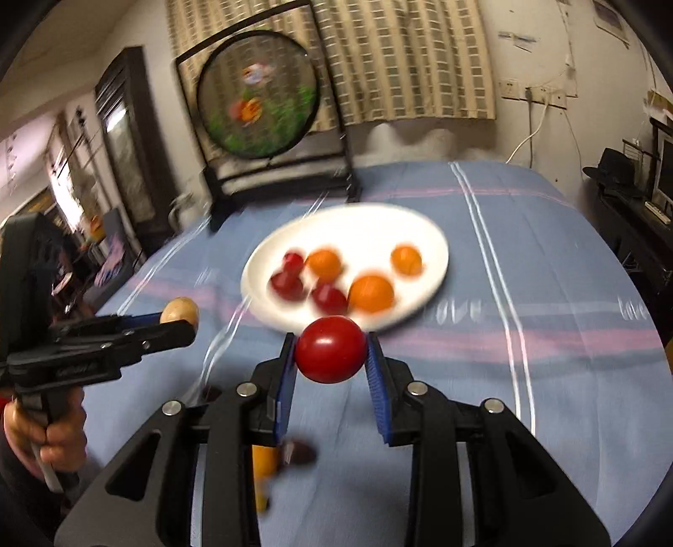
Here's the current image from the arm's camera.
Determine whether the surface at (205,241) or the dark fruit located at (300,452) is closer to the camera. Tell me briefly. The dark fruit located at (300,452).
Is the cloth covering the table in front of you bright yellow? No, the cloth is mostly blue-grey with pink and white stripes.
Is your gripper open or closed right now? My gripper is partly closed, with its jaws around a round red object.
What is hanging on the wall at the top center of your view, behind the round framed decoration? A patterned curtain
